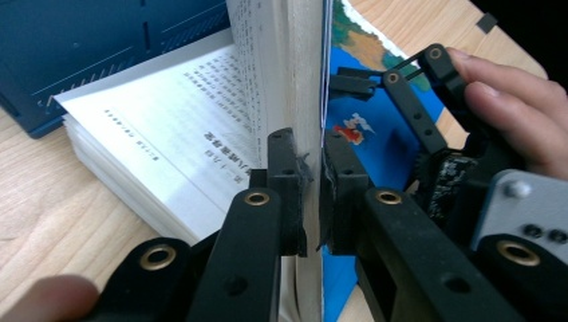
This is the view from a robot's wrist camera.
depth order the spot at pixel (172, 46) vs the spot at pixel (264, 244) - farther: the spot at pixel (172, 46)
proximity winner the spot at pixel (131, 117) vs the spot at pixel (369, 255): the spot at pixel (369, 255)
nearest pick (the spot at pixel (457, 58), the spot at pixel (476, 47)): the spot at pixel (457, 58)
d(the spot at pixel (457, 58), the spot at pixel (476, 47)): 289 mm
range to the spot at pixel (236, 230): 65 mm
